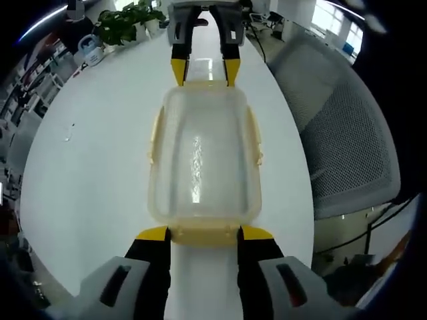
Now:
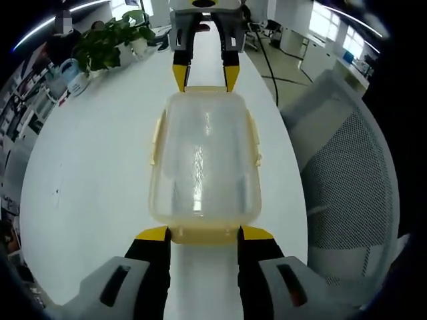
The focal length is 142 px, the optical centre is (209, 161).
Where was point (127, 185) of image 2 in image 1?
[146, 98]
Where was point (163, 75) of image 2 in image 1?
hidden
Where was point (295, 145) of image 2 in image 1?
[280, 84]
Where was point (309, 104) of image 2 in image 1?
[286, 54]
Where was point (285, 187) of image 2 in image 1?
[271, 98]
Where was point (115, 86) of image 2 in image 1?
[133, 53]
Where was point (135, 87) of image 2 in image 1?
[152, 51]
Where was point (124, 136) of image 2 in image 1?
[145, 75]
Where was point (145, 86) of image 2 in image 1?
[161, 50]
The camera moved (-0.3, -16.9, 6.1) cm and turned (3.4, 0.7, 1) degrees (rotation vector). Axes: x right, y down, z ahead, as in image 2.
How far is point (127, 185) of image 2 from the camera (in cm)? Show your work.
In image 1: (146, 98)
Lens distortion: too large to triangulate
Depth ≈ 22.3 cm
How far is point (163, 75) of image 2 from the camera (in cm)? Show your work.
In image 1: hidden, so can't triangulate
Depth ≈ 37.9 cm
